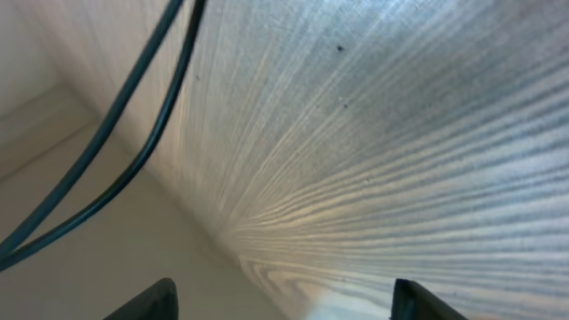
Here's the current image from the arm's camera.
Looking at this photo, is point (358, 170) farther from the camera than point (342, 100)?
a: No
b: Yes
=> b
Is point (521, 237) nearer the camera than point (471, 1), or is it the reverse?
a: point (521, 237)
b: point (471, 1)
=> b
For this image, is the camera closer to point (354, 233) or not, when compared with point (525, 306)?
a: Yes
b: No
=> b
So how far away from us is point (14, 27) in this picture?
a: 1088 mm
b: 1989 mm
c: 595 mm
d: 325 mm
=> c
Determine the distance from point (342, 100) to point (14, 27).
a: 675 mm
b: 348 mm
=> a
how far is point (471, 1) from point (521, 237) in real life
a: 99 mm
b: 22 mm
c: 47 mm
=> a
